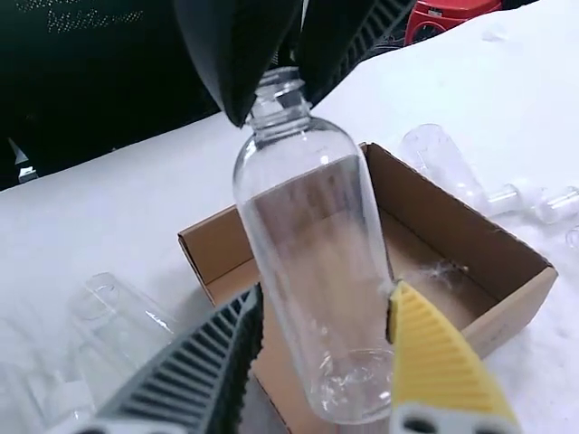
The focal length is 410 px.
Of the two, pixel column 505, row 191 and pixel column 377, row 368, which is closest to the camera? pixel column 377, row 368
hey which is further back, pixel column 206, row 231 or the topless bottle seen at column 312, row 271 pixel column 206, row 231
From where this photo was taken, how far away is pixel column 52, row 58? roughly 19.1 in
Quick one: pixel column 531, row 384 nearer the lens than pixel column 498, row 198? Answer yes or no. yes
